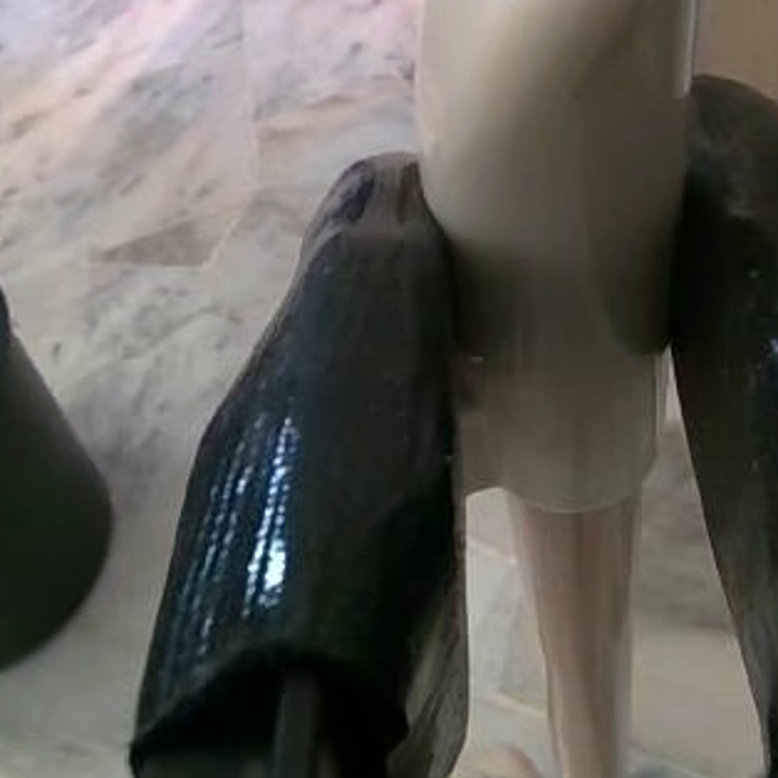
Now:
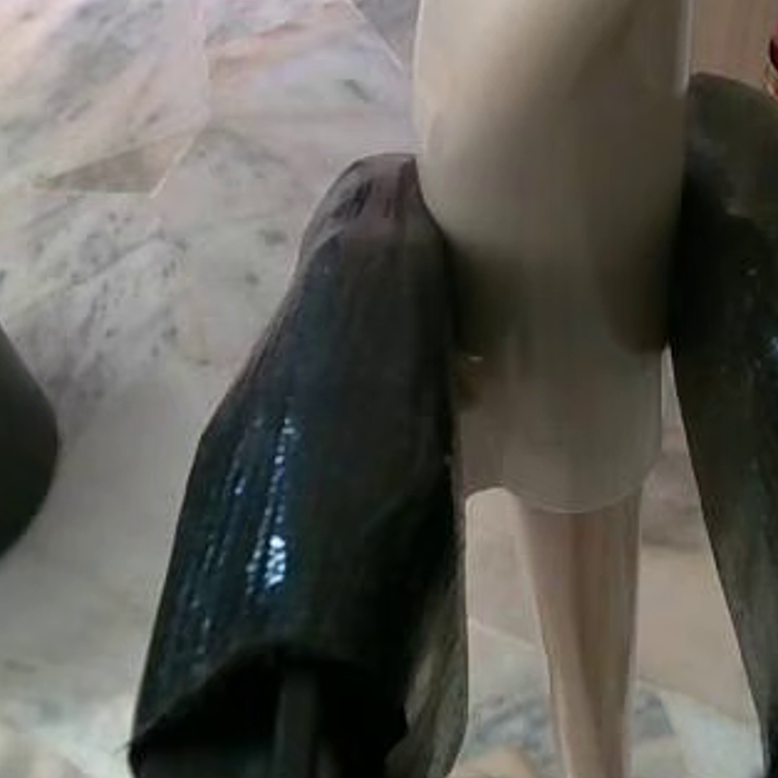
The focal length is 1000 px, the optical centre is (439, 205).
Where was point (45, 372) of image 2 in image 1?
[99, 447]
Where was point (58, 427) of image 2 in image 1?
[112, 503]
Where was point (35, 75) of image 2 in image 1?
[90, 149]
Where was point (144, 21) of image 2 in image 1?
[195, 94]
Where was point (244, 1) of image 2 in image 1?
[292, 74]
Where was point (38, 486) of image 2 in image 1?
[92, 564]
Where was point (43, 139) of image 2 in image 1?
[97, 213]
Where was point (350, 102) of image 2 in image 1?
hidden
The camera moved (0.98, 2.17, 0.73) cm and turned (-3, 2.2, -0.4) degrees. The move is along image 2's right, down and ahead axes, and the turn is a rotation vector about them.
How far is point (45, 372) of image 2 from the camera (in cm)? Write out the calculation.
Match in image 1: (99, 447)
Lens distortion: small
Without the rotation = (99, 447) rotated by (3, -2.2, 0.4) degrees = (58, 393)
Shift in y = 393 - 372 = 21 px
Pixels from centre = 393 - 205 = 188 px
Depth = (focal length * move down - pixels from centre * move ahead) / shift = (1000 * 2.17 - 188 * 0.73) / 21 = (2170 - 137.24) / 21 = 2032.76 / 21 = 96.8 cm
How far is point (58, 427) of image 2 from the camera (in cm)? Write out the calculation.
Match in image 1: (112, 503)
Lens distortion: small
Without the rotation = (112, 503) rotated by (3, -2.2, 0.4) degrees = (72, 448)
Shift in y = 448 - 427 = 21 px
Pixels from centre = 448 - 205 = 243 px
Depth = (focal length * move down - pixels from centre * move ahead) / shift = (1000 * 2.17 - 243 * 0.73) / 21 = (2170 - 177.39) / 21 = 1992.61 / 21 = 94.9 cm
